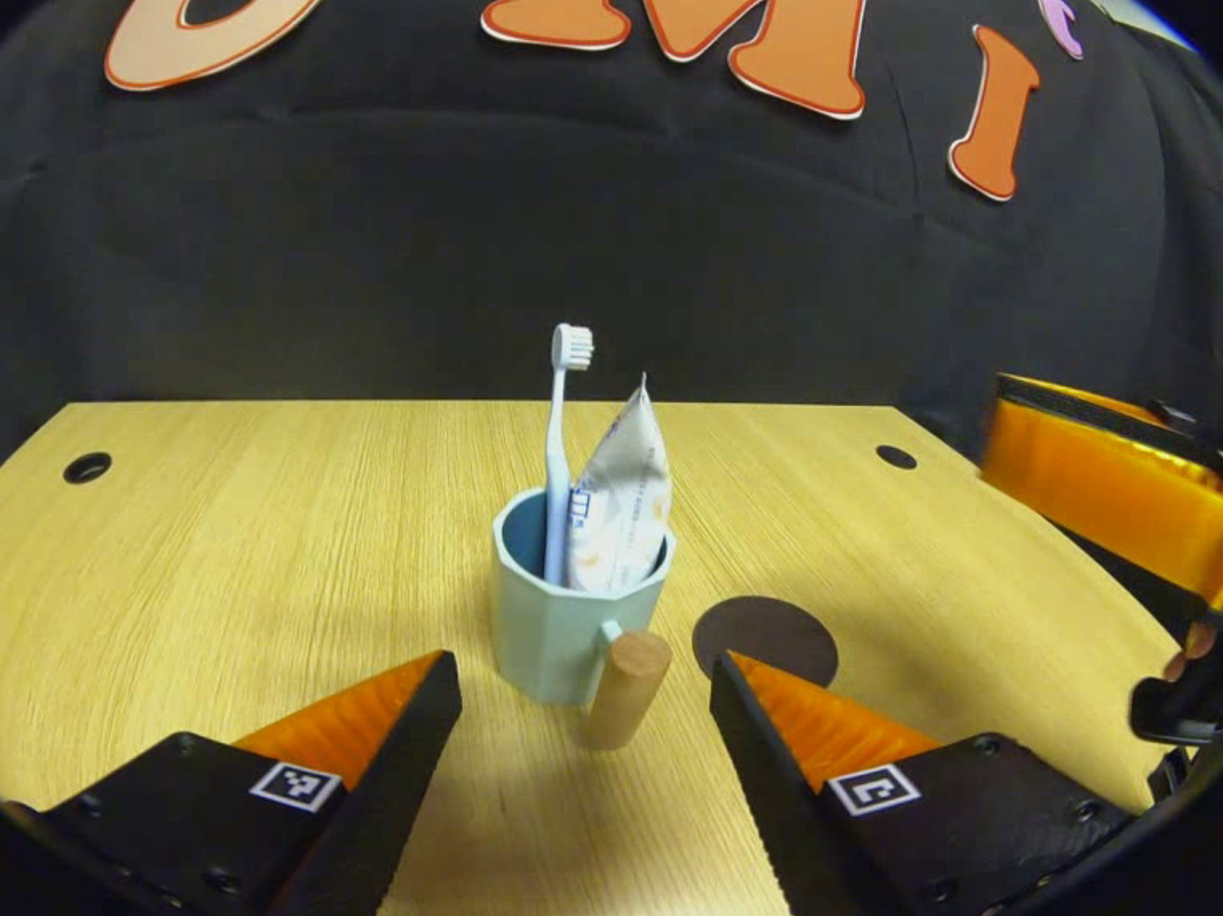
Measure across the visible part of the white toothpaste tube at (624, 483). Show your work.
Real size ≈ 3.9 cm
Edge pixels: (576, 481), (671, 486)
Apparent size = √((671 − 576)² + (486 − 481)²) = 95 px
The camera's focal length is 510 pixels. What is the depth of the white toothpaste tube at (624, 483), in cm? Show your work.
Distance from the camera = focal length × real size / apparent size = 510 × 3.9 / 95 = 20.9 cm
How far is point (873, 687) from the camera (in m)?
0.256
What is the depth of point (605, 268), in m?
0.472
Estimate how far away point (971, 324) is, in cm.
63.1
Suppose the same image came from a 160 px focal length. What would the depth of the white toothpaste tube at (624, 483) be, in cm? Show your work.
Distance from the camera = focal length × real size / apparent size = 160 × 3.9 / 95 = 6.6 cm
